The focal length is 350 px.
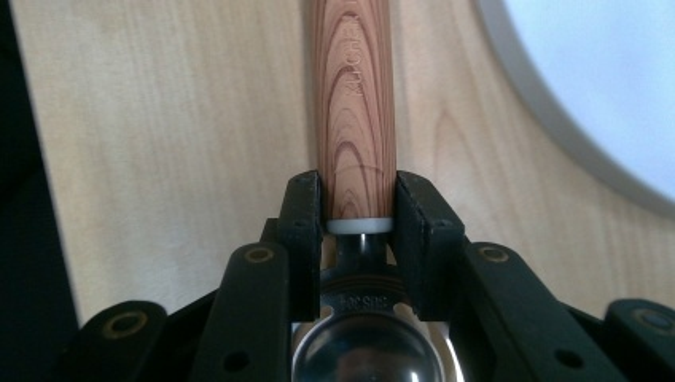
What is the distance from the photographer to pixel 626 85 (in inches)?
3.99

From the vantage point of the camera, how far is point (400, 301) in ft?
0.258

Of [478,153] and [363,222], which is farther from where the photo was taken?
[478,153]

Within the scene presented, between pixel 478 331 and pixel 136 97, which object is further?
pixel 136 97

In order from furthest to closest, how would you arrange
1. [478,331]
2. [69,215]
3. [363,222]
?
[69,215] → [363,222] → [478,331]

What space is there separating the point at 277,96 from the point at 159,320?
2.92 inches

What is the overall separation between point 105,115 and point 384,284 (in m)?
0.100

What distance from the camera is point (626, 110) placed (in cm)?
10.1

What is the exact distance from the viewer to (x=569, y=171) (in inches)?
4.39

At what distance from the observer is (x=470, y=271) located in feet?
0.223

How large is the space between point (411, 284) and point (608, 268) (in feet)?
0.259

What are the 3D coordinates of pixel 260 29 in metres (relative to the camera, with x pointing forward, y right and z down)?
(0.110, -0.024, -0.051)

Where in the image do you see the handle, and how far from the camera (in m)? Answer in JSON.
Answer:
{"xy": [355, 78], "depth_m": 0.084}

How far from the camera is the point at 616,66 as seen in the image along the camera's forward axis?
0.101m

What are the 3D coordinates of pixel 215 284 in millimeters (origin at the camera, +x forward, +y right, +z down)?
(109, -38, 30)

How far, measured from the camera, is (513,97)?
111 millimetres

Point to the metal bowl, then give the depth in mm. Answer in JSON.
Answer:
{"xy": [366, 350], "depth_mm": 73}

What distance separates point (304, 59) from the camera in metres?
0.110

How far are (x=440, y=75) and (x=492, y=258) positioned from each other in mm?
65
